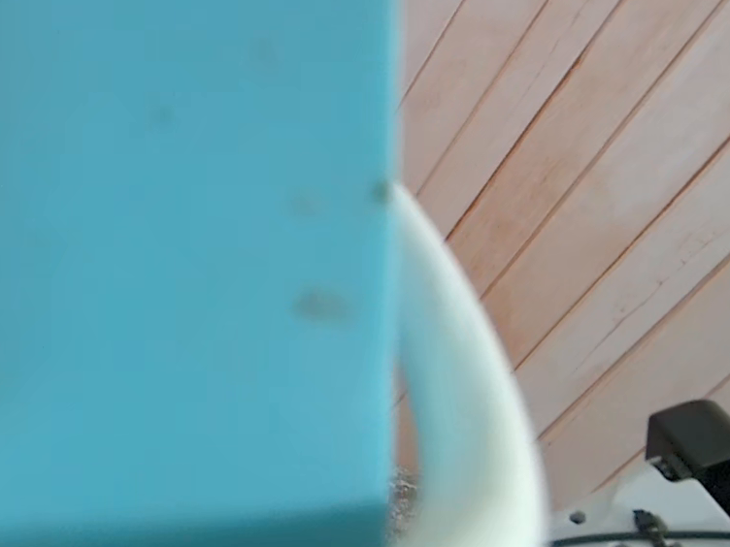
How much more distant than point column 424, row 497 is point column 452, row 96? No need to be exact. 706 mm.
What's the range from the camera to point column 549, row 162? No need to be exact. 771 mm.
Can you tell if point column 544, row 410 is closer to the camera than point column 722, row 136? Reply YES or NO. NO.
Where along the depth axis is point column 483, row 9, counting from the camera? No need to be exact. 738 mm.
Point column 549, row 162 from point column 483, row 9, distance? No need to be exact. 158 mm.
depth of point column 516, row 185
No need to be exact. 784 mm.
Measure the straight-line distance from point column 452, row 96 to point column 424, row 497. No need to be exact. 735 mm.
how far is it point column 544, row 410 to point column 722, row 136
No need to be exact. 303 mm.
